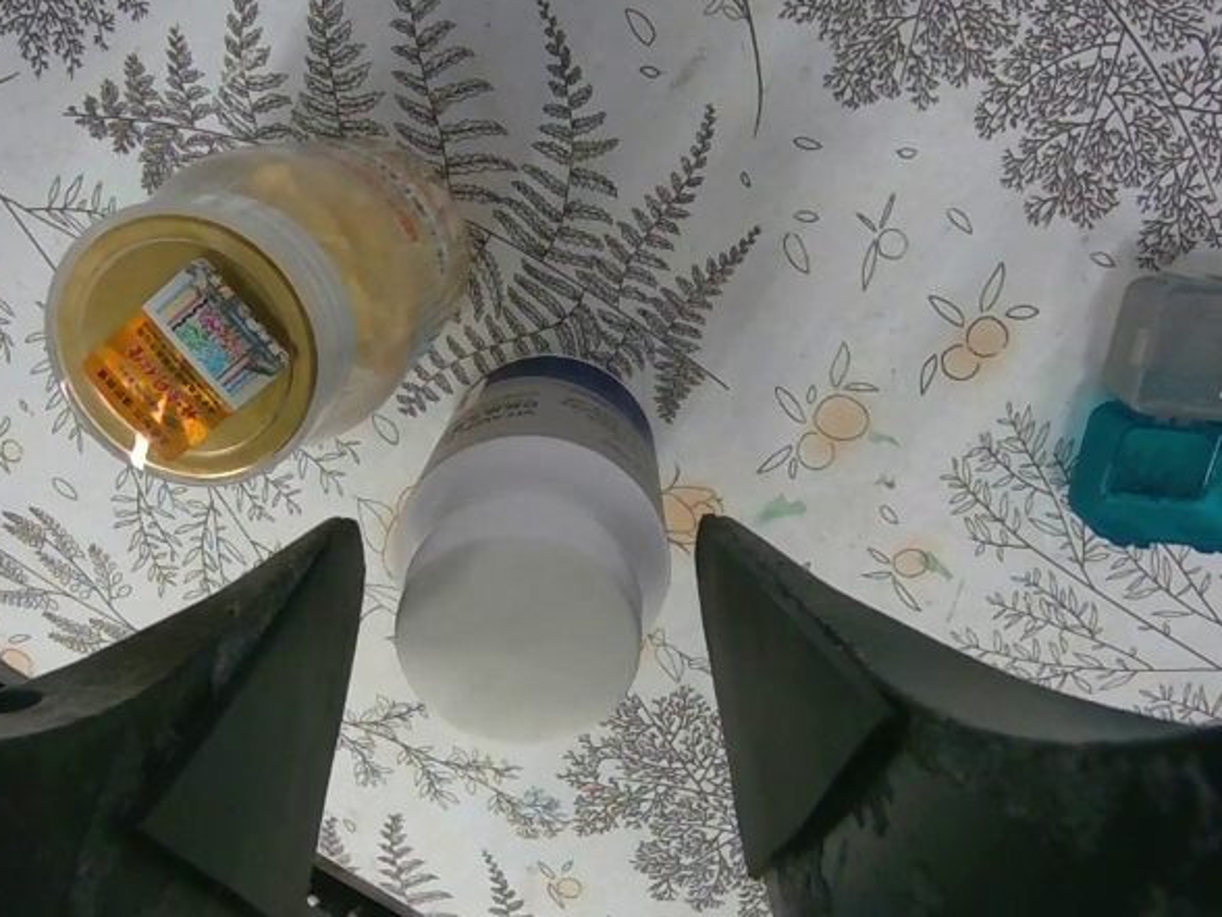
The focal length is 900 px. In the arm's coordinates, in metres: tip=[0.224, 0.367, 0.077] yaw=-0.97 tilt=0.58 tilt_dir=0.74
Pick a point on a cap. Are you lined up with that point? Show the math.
Cap: at (514, 616)
Going straight down, the gripper lands at: (527, 538)
Gap right in the picture ≈ -0.001 m
Gap up in the picture ≈ -0.007 m
Picture right, in the arm's axes = (cos(yaw), sin(yaw)) = (cos(-0.97), sin(-0.97)) = (0.565, -0.825)
Picture up, in the arm's axes = (-sin(yaw), cos(yaw)) = (0.825, 0.565)
Move = gap right × picture right + gap up × picture up = -0.001 × (0.565, -0.825) + (-0.007) × (0.825, 0.565) = (-0.006, -0.003) m
Target = tip + move = (0.224, 0.367) + (-0.006, -0.003) = (0.218, 0.364) m
Distance to move = √((-0.006)² + (-0.003)²) = 0.007 m
Lined up (within 0.02 m)? 0.007 < 0.02, so yes
